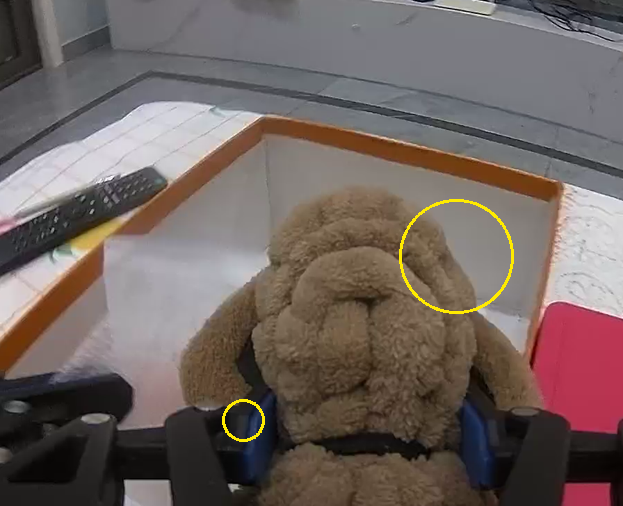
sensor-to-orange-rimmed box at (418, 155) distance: 0.32m
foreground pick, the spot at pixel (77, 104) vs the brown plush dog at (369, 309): the brown plush dog at (369, 309)
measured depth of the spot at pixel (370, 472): 0.09m
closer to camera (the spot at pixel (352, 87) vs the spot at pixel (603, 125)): the spot at pixel (603, 125)
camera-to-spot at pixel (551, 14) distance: 1.46m
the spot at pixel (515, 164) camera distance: 1.30m
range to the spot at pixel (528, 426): 0.09m
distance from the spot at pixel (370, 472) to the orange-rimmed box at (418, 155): 0.25m
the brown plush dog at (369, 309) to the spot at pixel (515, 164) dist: 1.33m
